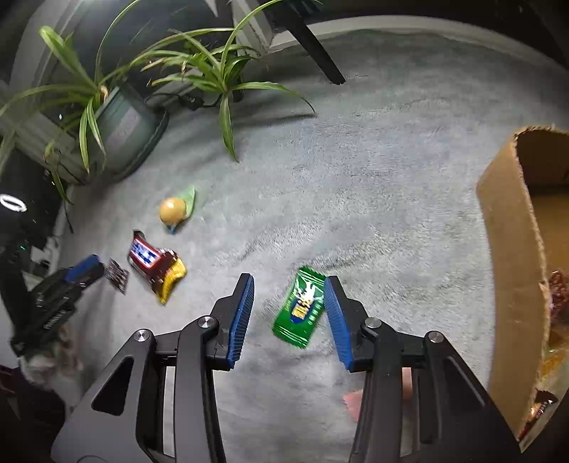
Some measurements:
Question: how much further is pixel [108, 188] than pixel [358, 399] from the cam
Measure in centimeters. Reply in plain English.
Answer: 22.1 centimetres behind.

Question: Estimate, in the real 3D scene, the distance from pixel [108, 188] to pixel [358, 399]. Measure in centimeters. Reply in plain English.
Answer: Around 47.7 centimetres.

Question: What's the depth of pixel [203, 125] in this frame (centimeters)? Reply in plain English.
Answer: Around 24.6 centimetres.

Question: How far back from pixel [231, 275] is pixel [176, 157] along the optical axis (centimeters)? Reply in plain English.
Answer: Roughly 8.6 centimetres.

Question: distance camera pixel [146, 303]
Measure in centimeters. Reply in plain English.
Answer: I'd say 18.0 centimetres.

